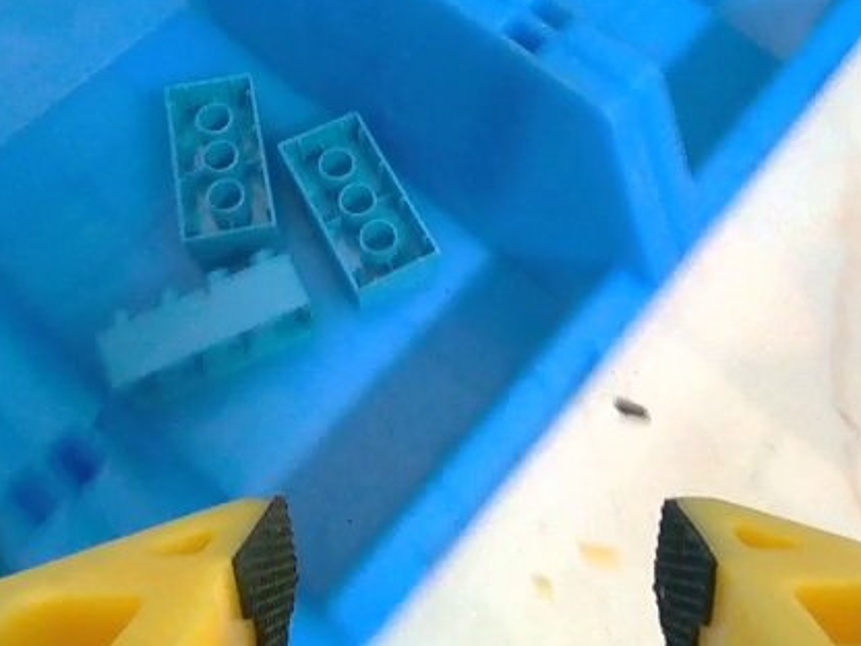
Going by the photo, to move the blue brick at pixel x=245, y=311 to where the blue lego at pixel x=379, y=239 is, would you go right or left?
right
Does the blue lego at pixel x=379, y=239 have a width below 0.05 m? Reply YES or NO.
YES
